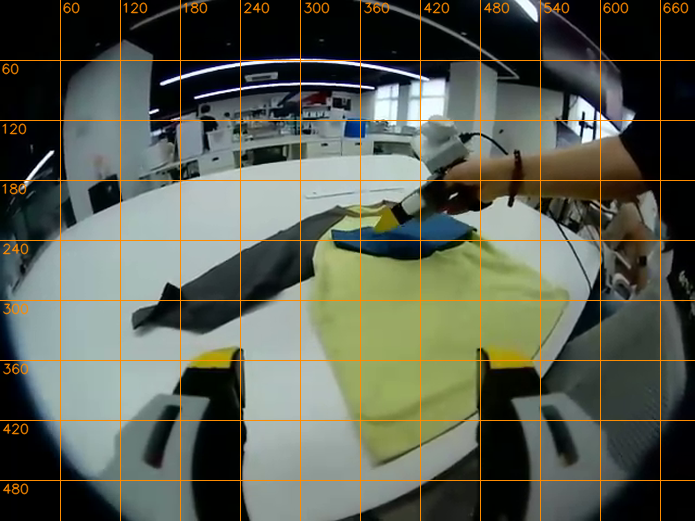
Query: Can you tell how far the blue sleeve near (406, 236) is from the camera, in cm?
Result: 38.6 centimeters
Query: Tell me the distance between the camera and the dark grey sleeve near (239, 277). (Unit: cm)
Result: 28.5 centimeters
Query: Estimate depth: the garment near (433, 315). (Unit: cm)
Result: 24.8 centimeters
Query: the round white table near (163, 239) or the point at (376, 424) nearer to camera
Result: the point at (376, 424)
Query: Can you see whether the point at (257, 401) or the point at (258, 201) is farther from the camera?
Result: the point at (258, 201)
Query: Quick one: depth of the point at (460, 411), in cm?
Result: 14.8 centimeters
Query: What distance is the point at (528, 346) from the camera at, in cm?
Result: 19.7 centimeters
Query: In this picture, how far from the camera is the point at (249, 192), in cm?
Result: 61.3 centimeters
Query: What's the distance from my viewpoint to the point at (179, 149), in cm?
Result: 159.6 centimeters
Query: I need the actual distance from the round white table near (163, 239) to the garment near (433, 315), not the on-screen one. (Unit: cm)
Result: 55.1 centimeters
